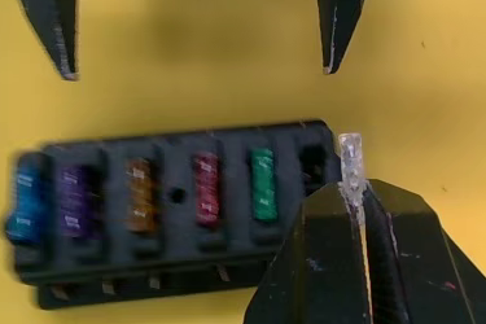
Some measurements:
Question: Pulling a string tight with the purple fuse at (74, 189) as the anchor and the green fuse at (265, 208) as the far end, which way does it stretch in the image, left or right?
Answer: right

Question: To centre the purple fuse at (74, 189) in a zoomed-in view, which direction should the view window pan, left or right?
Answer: left

